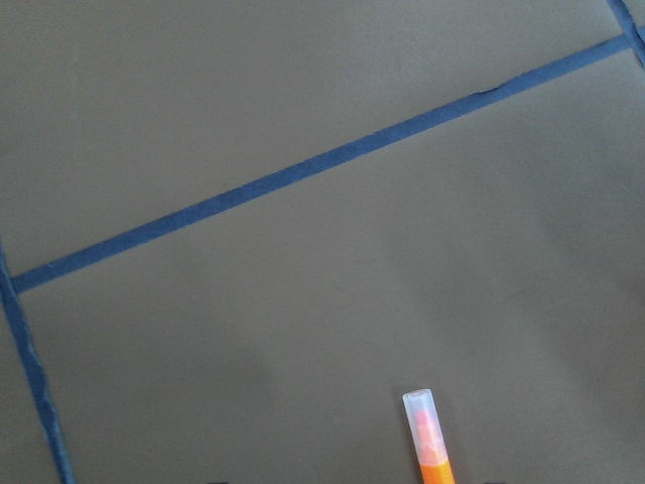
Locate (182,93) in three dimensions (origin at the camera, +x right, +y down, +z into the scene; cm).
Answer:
(-7.2, -7.7, 23.9)

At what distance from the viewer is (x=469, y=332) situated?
23.7cm

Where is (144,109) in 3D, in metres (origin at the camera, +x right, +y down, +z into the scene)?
(-0.091, -0.069, 0.238)

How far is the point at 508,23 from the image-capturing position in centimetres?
25.1

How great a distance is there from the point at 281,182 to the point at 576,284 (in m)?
0.161

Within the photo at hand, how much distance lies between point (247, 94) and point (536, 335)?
193 mm

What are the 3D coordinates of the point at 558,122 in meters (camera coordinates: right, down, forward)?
(0.125, -0.065, 0.248)

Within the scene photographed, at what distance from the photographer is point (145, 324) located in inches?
9.07

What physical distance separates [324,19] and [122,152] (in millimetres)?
125

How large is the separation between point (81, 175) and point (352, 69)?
0.486ft

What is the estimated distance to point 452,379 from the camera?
235 mm

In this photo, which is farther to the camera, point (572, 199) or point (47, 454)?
point (572, 199)

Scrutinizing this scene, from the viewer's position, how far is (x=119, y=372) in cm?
22.8

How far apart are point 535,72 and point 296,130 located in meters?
0.132

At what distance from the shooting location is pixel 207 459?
227 mm

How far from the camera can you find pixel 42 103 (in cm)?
23.5

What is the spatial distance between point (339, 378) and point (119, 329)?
0.363 ft

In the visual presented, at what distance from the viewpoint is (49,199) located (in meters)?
0.232

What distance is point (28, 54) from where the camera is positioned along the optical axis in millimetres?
237
